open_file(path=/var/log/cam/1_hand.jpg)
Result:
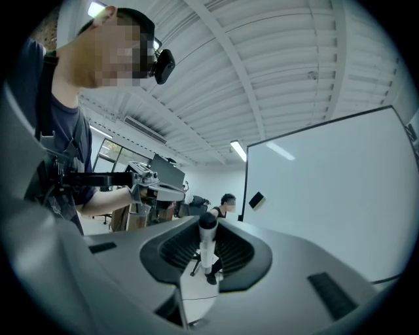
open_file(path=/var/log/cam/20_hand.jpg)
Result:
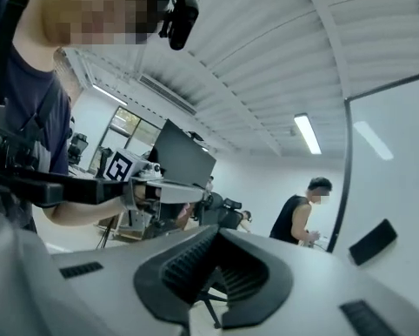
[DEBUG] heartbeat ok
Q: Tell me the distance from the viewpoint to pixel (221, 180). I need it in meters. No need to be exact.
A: 4.8
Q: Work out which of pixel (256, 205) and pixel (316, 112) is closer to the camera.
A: pixel (316, 112)
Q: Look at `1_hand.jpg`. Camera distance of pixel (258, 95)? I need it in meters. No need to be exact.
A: 1.4
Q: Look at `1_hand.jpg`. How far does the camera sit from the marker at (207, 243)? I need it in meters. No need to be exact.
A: 0.1
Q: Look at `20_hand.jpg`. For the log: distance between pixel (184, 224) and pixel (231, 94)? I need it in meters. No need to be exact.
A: 2.4
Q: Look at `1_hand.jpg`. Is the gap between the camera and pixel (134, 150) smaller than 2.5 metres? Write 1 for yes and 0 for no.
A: 0
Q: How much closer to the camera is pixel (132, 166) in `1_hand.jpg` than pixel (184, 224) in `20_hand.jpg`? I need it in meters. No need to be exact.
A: 1.9
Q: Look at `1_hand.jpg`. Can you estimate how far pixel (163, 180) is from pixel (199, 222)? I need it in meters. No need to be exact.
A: 1.7
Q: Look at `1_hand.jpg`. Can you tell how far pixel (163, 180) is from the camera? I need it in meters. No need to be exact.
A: 1.6
